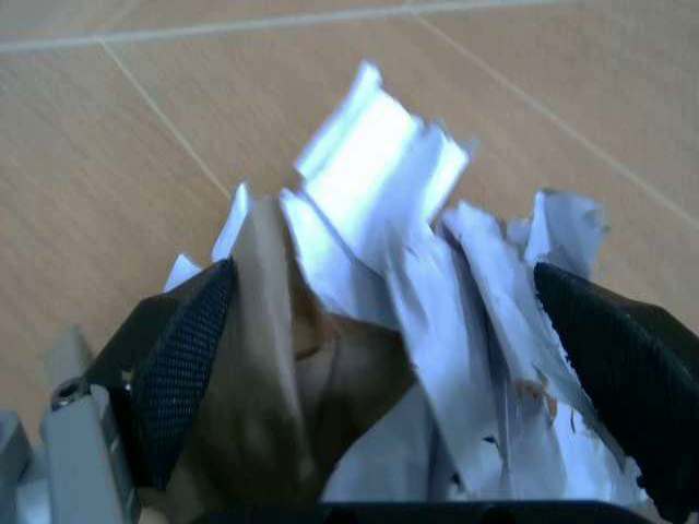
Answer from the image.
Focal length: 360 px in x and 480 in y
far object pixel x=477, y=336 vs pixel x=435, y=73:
pixel x=435, y=73
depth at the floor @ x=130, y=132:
19.8 cm
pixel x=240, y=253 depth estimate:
12.0 cm
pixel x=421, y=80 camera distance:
19.8 cm
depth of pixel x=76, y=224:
18.1 cm
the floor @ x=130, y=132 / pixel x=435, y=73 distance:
17.4 cm
